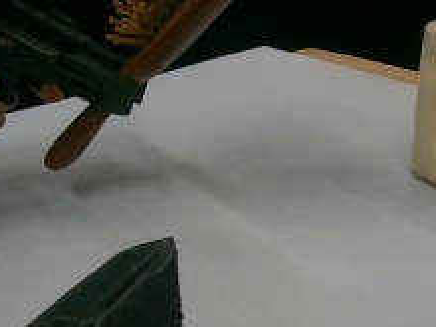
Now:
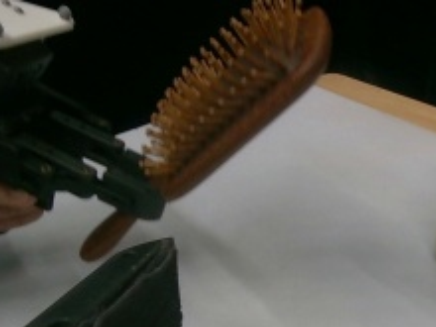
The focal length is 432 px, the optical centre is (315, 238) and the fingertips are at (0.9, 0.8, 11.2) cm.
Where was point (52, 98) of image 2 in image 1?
out of view
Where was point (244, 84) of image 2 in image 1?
out of view
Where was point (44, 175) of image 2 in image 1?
[4, 46]
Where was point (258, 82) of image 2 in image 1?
out of view
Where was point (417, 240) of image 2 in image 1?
[394, 162]
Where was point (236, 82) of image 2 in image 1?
out of view
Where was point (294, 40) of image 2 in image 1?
out of view
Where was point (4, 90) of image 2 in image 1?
out of view
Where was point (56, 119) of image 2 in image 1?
[17, 6]
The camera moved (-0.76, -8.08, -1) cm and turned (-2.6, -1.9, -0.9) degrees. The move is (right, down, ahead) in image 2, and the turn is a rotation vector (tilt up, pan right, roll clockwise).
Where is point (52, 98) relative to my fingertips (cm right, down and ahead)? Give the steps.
Match in image 1: out of view, so can't triangulate
Depth ~ 27.1 cm
Right of the camera ~ -16.7 cm
Down from the camera ~ -8.9 cm
From the fingertips = (right, down, depth) - fingertips = (-16.7, -8.9, 27.1) - (0.9, 0.8, 11.2) = (-17.6, -9.7, 15.9) cm
Between the fingers? no
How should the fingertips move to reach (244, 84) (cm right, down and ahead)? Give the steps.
Match in image 1: out of view, so can't triangulate
Depth ~ 22.2 cm
Right of the camera = (x - centre x) * depth / focal length = (244 - 315) * 22.2 / 432 = -3.6 cm
Down from the camera = (y - centre y) * depth / focal length = (84 - 238) * 22.2 / 432 = -7.9 cm
From the fingertips = (right, down, depth) - fingertips = (-3.6, -7.9, 22.2) - (0.9, 0.8, 11.2) = (-4.5, -8.7, 11.0) cm
Between the fingers? no
